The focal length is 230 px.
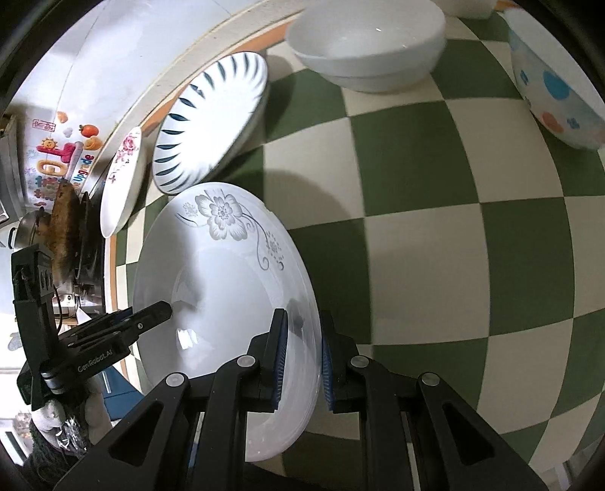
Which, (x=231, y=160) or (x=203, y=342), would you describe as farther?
(x=231, y=160)

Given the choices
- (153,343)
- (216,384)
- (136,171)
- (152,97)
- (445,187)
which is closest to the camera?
(216,384)

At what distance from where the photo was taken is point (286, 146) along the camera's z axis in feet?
0.580

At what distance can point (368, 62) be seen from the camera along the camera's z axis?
97 millimetres

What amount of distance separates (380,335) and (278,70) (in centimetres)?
25.8

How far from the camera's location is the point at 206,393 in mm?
60

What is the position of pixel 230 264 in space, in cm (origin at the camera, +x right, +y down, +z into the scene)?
(-5.1, 1.4, 16.2)

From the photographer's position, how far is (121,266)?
324 millimetres

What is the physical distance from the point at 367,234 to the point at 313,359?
0.082 meters

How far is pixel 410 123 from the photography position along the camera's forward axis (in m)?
0.133

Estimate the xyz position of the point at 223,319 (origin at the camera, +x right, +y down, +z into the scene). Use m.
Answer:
(-0.060, 0.056, 0.165)

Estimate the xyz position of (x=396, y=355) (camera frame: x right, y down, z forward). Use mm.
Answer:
(59, 68, 126)

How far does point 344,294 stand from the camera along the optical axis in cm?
14.6

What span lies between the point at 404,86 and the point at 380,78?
2.3 centimetres

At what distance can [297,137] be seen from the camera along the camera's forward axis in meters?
0.173

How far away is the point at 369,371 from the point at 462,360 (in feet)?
0.292

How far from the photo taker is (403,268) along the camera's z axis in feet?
0.430

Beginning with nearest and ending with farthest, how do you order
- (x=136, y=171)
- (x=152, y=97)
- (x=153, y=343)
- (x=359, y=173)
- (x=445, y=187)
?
(x=445, y=187), (x=359, y=173), (x=153, y=343), (x=136, y=171), (x=152, y=97)

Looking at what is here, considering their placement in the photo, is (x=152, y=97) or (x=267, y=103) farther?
(x=152, y=97)

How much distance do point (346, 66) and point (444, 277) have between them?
0.446 feet

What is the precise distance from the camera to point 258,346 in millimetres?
87

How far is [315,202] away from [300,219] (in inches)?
0.62
